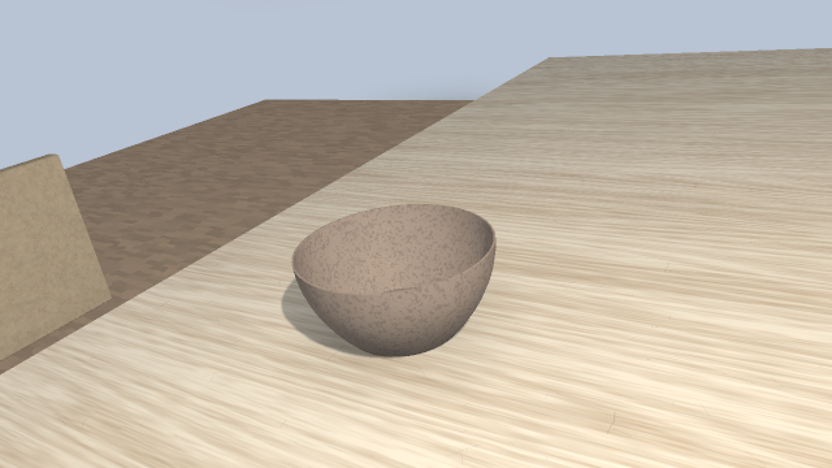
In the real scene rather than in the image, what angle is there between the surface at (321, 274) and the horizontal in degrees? 68
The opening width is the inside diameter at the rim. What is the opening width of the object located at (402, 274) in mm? 115
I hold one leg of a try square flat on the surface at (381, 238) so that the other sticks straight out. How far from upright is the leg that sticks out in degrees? 72
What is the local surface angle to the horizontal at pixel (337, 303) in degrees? 83
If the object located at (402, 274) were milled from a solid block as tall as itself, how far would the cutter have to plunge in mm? 51
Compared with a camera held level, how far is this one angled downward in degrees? 24
